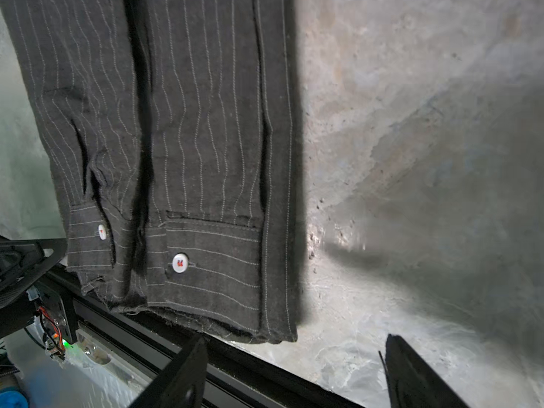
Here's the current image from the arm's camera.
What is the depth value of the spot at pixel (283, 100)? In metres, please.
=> 0.119 metres
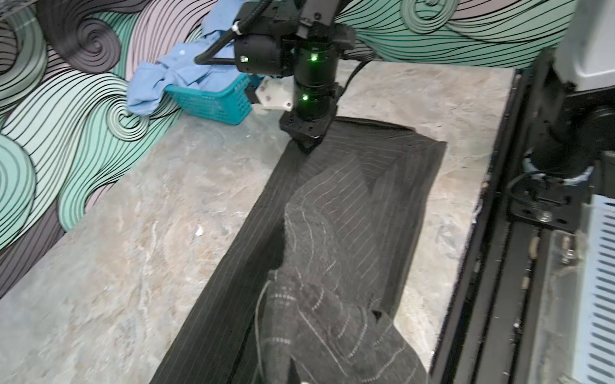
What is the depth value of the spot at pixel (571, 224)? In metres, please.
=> 0.389 metres
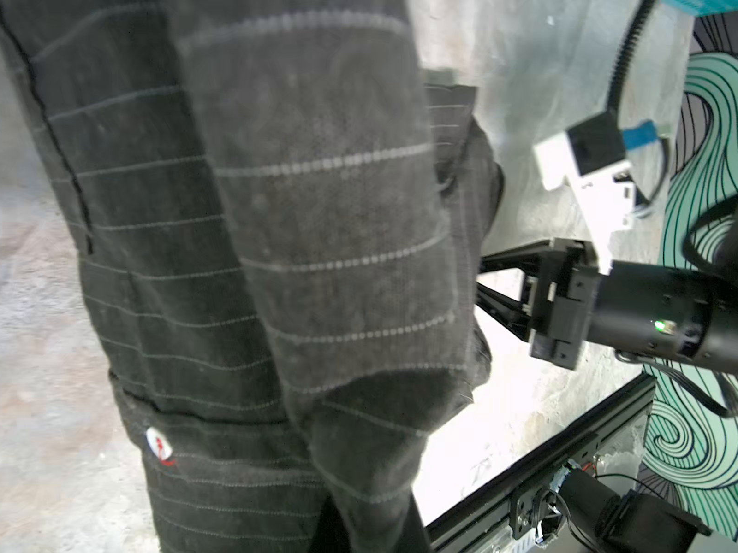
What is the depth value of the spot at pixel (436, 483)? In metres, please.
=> 0.322 metres
